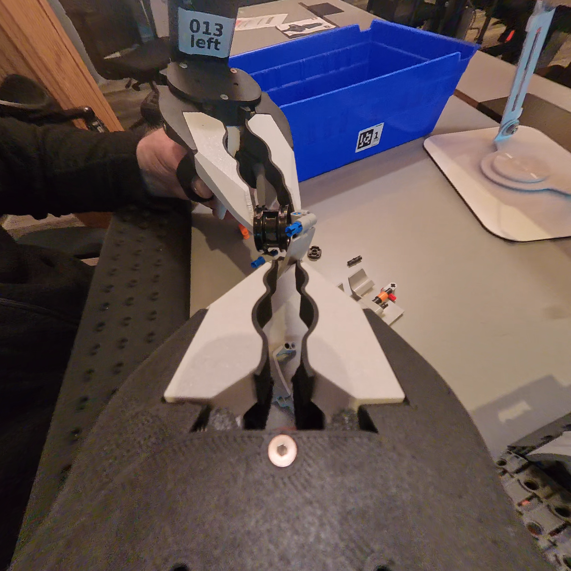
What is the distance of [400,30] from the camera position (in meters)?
0.368

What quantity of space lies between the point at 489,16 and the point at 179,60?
2.331 meters

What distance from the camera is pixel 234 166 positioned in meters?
0.157

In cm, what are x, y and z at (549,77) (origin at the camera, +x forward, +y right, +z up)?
(161.8, 178.3, 140.7)

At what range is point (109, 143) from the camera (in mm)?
259

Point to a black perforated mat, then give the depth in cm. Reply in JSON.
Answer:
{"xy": [129, 293], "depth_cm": 23.7}

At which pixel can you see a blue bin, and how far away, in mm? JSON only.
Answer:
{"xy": [371, 102], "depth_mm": 291}

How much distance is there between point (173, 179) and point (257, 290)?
19.7cm

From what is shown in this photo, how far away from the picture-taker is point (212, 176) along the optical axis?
15.4 centimetres

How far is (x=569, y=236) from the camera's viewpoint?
25.3cm

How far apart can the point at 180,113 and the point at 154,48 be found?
2.533 m

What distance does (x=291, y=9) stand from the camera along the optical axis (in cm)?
108.7

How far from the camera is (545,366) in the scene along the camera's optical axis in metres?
0.188

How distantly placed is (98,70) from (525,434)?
8.879 feet

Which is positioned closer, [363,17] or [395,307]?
[395,307]

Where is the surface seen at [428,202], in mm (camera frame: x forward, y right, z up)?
(301, 179, 105)

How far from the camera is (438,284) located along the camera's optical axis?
237 mm

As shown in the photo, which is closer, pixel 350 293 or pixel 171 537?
pixel 171 537

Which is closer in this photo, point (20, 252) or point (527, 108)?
point (20, 252)

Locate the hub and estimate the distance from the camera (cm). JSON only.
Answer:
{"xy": [271, 230], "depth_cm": 13.9}
